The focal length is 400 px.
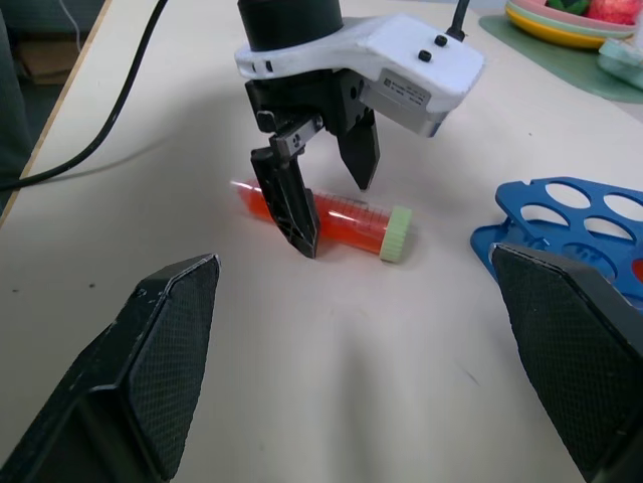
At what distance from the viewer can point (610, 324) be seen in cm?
6.2

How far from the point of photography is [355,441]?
0.167m

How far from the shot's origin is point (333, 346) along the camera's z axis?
19.9cm

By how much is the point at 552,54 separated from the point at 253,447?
2.147 feet

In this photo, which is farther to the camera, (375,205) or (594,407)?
(375,205)

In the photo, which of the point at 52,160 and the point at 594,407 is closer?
the point at 594,407

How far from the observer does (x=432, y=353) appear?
20.2cm

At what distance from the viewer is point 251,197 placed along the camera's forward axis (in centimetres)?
25.1

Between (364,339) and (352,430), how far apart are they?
0.152ft

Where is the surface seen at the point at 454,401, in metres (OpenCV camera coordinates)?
(0.065, 0.076, 0.184)

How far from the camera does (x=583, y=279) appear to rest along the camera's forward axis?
7.1 cm

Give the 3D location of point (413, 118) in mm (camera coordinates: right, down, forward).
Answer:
(44, -55, 180)

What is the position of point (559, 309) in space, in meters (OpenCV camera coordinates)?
(0.045, 0.013, 0.073)

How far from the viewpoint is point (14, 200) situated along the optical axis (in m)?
0.248

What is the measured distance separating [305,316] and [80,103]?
0.282 meters

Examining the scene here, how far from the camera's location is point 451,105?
163 mm

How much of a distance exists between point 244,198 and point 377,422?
0.503ft

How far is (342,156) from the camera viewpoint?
26.4 centimetres

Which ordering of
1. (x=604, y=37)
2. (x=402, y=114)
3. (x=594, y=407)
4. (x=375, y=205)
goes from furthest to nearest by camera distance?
(x=604, y=37)
(x=375, y=205)
(x=402, y=114)
(x=594, y=407)

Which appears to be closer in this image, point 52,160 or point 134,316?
point 134,316

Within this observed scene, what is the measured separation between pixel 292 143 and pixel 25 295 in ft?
0.515

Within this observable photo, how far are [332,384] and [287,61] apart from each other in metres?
0.150

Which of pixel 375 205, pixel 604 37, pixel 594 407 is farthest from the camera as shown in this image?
pixel 604 37
